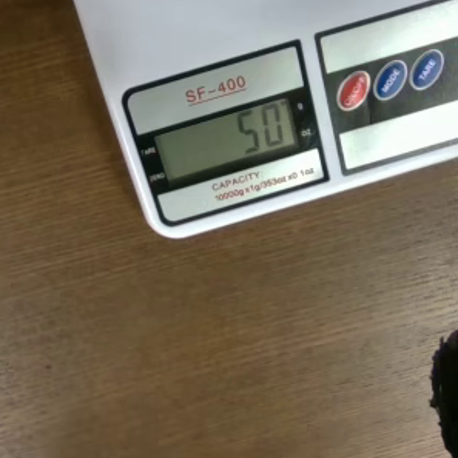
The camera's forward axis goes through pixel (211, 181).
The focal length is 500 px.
Using the camera axes x forward, y left, z up, what are the x, y, z coordinates of the grey LCD display in cm?

(19.1, -1.6, 1.9)

